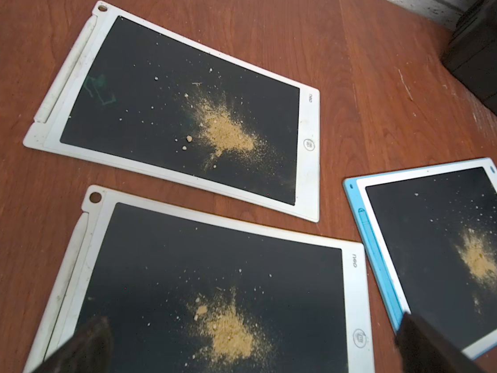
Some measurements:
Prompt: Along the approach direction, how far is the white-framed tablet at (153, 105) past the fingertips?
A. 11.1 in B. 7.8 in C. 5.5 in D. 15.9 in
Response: B

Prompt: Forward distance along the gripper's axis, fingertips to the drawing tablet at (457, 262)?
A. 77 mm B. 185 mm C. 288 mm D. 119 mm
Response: B

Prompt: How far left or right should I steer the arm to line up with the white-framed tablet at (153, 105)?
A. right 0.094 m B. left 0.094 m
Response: B

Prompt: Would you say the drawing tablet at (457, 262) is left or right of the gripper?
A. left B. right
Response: B

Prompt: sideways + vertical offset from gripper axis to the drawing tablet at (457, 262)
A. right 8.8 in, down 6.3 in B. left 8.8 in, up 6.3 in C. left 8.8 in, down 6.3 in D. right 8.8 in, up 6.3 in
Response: A

